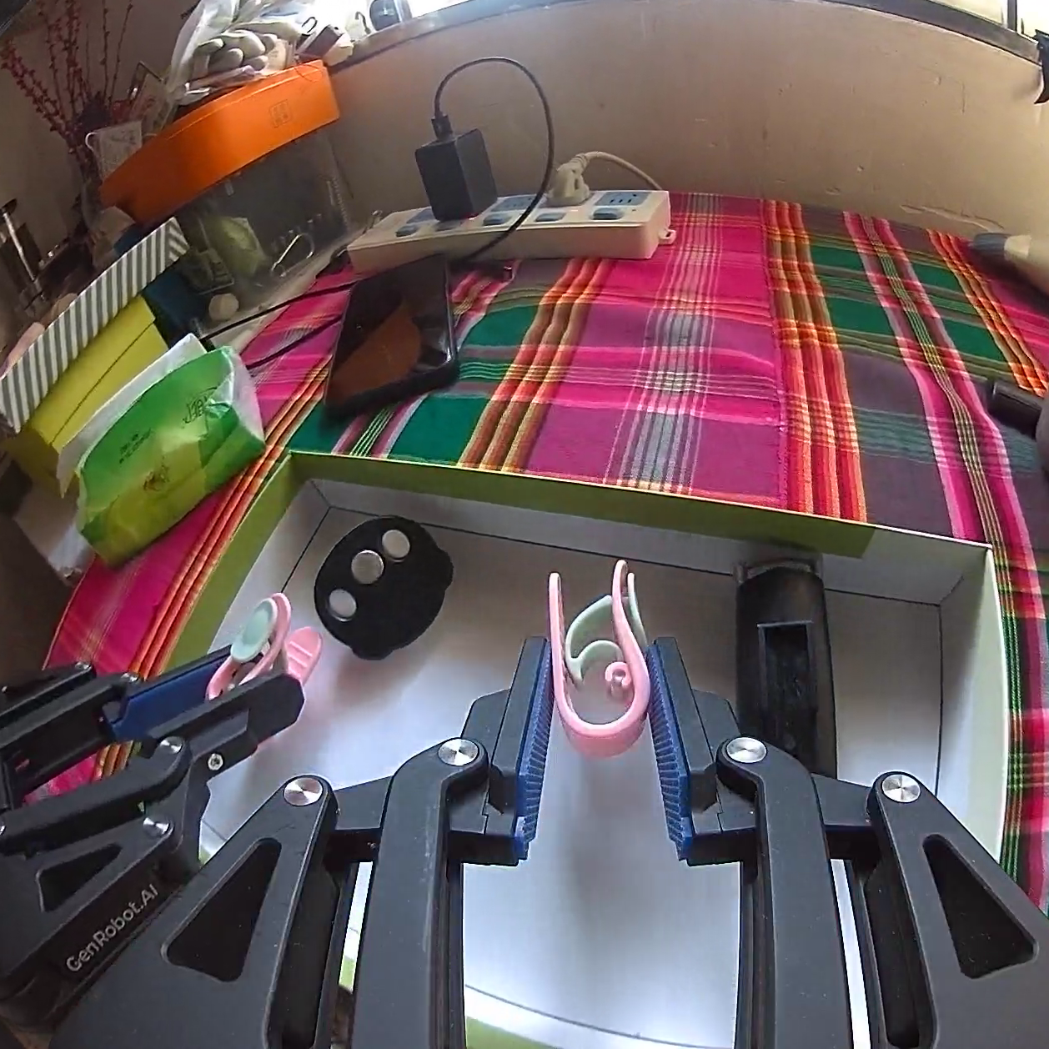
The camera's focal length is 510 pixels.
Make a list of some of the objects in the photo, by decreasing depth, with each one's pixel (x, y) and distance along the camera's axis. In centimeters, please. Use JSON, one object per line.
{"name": "black power adapter", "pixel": [456, 173], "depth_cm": 29.3}
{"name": "white power strip", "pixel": [629, 223], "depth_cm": 27.9}
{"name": "black smartphone", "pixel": [395, 341], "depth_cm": 25.5}
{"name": "black plastic device", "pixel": [1016, 408], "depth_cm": 17.8}
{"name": "black oval object", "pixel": [394, 609], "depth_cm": 15.2}
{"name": "black plastic device", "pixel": [785, 698], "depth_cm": 11.4}

